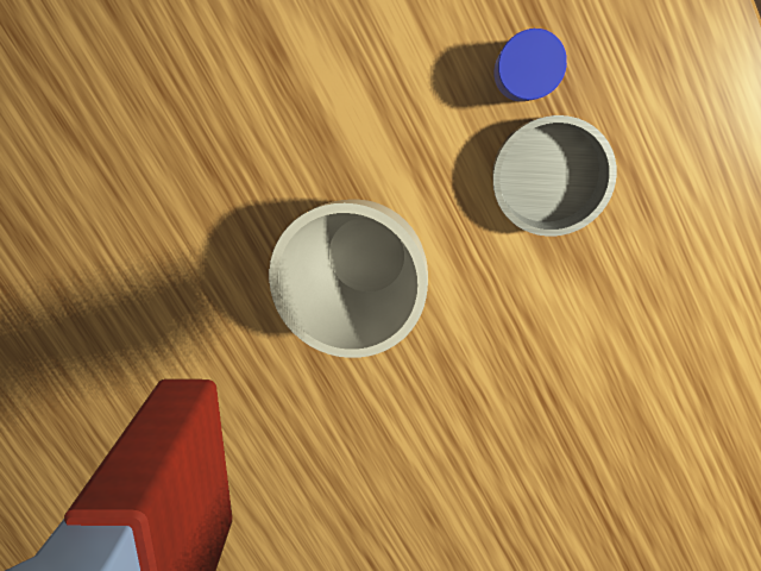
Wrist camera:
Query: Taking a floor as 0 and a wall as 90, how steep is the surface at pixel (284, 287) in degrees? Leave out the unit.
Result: 87
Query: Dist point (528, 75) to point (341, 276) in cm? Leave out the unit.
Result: 13
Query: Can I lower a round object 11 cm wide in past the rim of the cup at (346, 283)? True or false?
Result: false
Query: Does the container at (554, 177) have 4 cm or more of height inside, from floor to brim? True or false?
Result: false
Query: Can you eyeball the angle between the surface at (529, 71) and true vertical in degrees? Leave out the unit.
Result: 90
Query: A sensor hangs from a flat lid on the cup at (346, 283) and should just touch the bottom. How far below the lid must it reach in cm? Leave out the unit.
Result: 5
